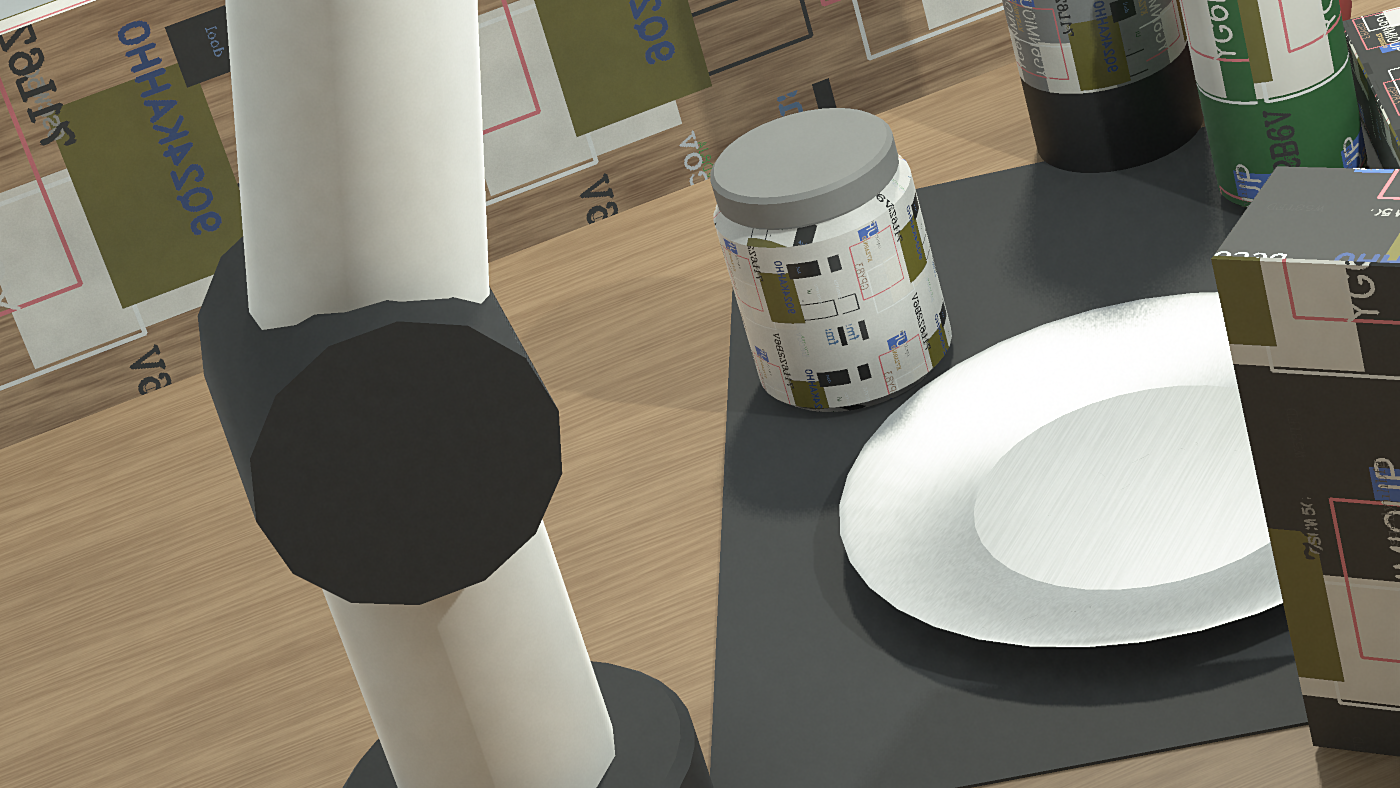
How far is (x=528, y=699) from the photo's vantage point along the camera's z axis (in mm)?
1126

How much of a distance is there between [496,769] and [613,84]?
67.2 centimetres

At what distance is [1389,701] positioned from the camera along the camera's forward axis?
110.5 centimetres

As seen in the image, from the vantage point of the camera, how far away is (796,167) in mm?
1359

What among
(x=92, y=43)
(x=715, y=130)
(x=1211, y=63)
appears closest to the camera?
(x=1211, y=63)

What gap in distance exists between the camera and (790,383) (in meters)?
1.388

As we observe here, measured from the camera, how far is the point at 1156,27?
148.0cm

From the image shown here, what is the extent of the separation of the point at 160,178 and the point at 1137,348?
56.1 cm

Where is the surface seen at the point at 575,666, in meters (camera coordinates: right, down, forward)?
(-0.042, 0.091, 1.144)

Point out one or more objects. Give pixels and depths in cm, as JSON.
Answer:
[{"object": "plate", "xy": [1071, 486], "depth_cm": 129.5}]

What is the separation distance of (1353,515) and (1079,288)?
37.1 cm

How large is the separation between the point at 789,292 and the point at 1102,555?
0.185 m

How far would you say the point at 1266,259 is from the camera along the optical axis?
102.9 cm

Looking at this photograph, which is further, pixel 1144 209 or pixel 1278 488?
pixel 1144 209

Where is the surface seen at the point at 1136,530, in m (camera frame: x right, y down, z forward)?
(0.161, 0.050, 1.259)

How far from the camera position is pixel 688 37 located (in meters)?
1.744

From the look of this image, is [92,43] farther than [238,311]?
Yes

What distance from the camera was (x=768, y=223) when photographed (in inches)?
53.09
